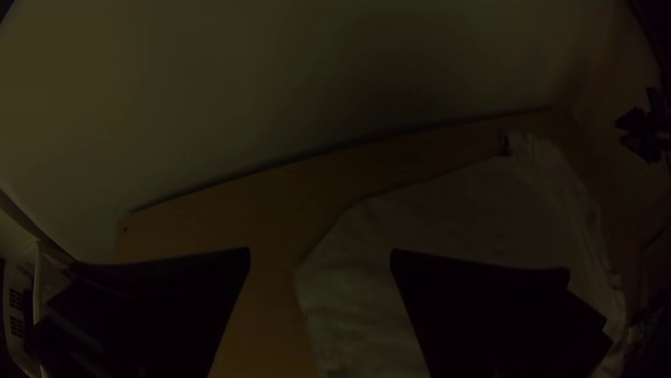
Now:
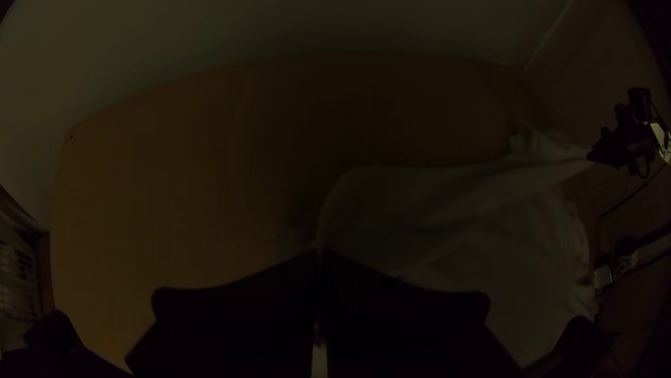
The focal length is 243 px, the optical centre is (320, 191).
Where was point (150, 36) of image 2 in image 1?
[192, 138]
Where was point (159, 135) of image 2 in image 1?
[219, 247]
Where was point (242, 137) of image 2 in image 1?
[306, 260]
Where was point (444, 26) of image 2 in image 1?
[504, 84]
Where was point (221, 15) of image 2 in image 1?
[268, 112]
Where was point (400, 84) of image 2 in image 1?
[464, 172]
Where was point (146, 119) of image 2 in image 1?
[203, 223]
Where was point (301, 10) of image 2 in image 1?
[358, 96]
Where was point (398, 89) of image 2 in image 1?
[463, 179]
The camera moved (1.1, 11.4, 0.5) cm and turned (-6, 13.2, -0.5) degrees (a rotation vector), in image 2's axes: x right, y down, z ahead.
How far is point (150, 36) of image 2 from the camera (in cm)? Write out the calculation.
Match in image 1: (192, 138)
Lens distortion: too large to triangulate
Depth by eye ~ 21.1 cm
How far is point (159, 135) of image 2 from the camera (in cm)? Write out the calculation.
Match in image 1: (219, 247)
Lens distortion: too large to triangulate
Depth by eye ~ 25.2 cm
